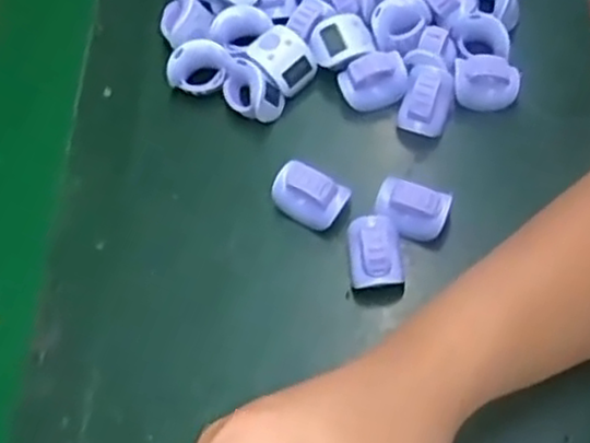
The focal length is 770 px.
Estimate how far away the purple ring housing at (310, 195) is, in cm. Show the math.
Endpoints: (275, 176), (339, 214)
Real span: about 4.3 cm
Span in the image = sqrt((339 - 275)^2 + (214 - 176)^2) = 74 px
Depth = focal length * real span / span in the image = 770 * 4.3 / 74 = 44.7 cm
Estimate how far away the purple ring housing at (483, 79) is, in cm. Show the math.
Endpoints: (454, 83), (520, 83)
Real span: about 4.1 cm
Span in the image = 520 - 454 = 66 px
Depth = focal length * real span / span in the image = 770 * 4.1 / 66 = 47.8 cm
